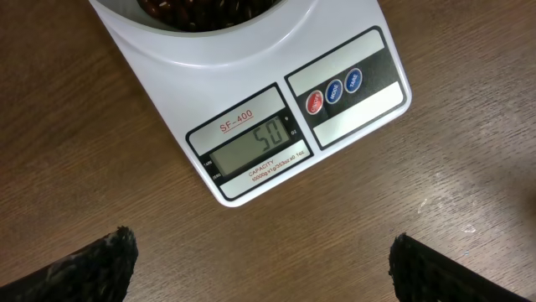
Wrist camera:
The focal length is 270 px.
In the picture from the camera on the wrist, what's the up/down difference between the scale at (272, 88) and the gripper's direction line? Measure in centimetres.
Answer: 3.2 cm up.
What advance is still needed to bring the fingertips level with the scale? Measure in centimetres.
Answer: 10.2 cm.
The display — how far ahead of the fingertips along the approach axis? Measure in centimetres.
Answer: 9.6 cm.
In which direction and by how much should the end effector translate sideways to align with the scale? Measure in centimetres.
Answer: 0.3 cm to the right.
